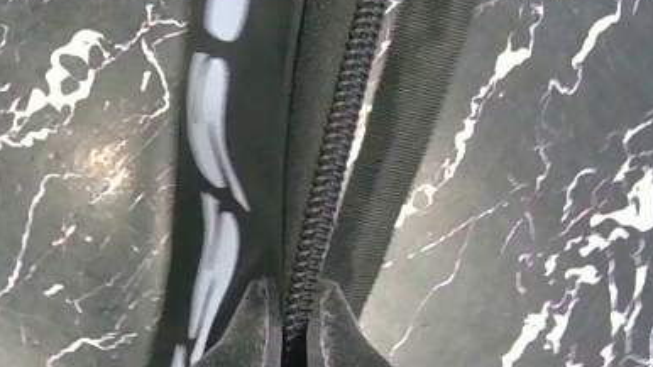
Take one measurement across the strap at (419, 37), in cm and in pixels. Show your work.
Real size ~ 4.2 cm
Edge pixels: (394, 29), (458, 51)
Size in the image = sqrt((458 - 394)**2 + (51 - 29)**2) = 68 px
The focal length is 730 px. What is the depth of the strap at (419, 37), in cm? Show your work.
Distance = focal length * real size / size in the image = 730 * 4.2 / 68 = 45.1 cm
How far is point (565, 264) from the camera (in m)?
0.437
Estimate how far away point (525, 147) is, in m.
0.438
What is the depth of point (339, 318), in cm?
11.6
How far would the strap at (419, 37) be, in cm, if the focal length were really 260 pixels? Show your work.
Distance = focal length * real size / size in the image = 260 * 4.2 / 68 = 16.1 cm
